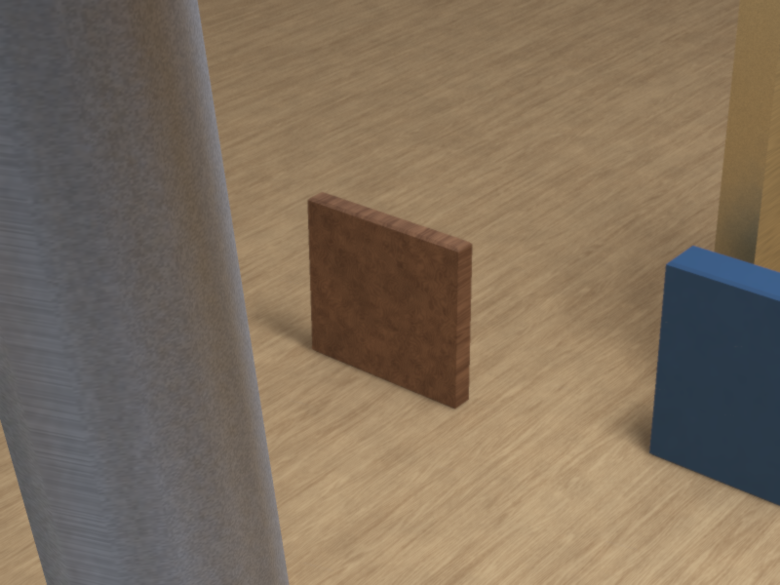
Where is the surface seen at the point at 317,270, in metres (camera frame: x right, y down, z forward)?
(-0.105, -0.032, 2.276)

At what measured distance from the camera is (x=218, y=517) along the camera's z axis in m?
0.334

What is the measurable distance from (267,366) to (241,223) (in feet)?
1.606

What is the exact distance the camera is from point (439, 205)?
9.199 ft

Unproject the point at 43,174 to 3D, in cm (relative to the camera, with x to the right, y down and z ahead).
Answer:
(-6.1, -2.1, 27.7)

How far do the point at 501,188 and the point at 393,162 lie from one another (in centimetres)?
23.1

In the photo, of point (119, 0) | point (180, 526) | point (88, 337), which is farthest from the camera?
point (180, 526)

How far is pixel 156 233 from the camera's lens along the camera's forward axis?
291mm

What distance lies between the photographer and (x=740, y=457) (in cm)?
200.8

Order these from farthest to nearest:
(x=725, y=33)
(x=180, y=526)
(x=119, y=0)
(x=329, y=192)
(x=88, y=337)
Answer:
(x=725, y=33)
(x=329, y=192)
(x=180, y=526)
(x=88, y=337)
(x=119, y=0)

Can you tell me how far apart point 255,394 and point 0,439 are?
1.881 metres

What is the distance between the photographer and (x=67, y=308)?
11.56 inches

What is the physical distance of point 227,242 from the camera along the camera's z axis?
1.032 feet

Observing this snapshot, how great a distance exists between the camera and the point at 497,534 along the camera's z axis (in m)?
1.952

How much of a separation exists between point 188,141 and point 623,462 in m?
1.849

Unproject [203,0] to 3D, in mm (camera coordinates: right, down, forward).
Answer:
(-455, -712, 3855)

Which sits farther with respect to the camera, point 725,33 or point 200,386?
point 725,33

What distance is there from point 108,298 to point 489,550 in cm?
167.0

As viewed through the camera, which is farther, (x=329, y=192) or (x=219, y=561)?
(x=329, y=192)

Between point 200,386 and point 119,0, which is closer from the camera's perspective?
point 119,0

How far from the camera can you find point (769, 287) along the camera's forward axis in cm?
190.6

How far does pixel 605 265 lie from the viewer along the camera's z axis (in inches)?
102.10
